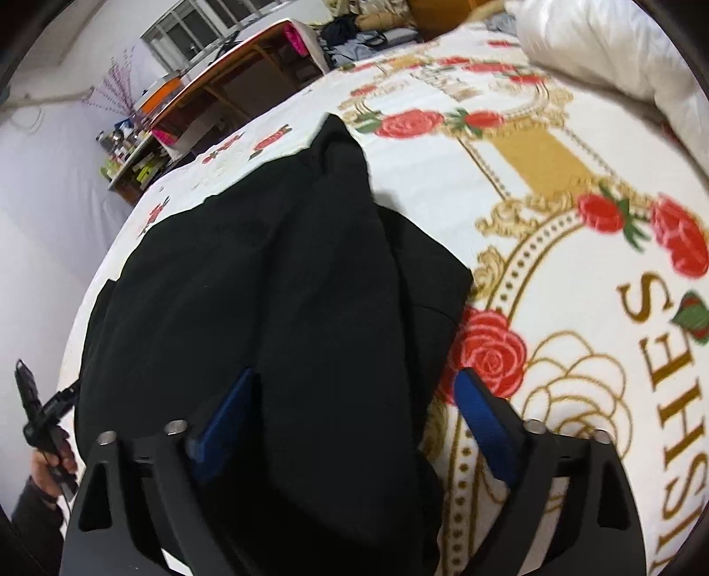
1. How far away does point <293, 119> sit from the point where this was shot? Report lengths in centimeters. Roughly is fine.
Around 54 centimeters
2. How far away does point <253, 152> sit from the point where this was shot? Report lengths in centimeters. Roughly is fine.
Around 51 centimeters
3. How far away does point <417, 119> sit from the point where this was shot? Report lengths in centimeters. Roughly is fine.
Around 30 centimeters
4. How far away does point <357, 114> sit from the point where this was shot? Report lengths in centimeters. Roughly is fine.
Around 39 centimeters
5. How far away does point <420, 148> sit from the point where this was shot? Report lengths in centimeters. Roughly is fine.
Around 26 centimeters
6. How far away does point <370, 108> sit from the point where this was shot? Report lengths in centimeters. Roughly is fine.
Around 39 centimeters
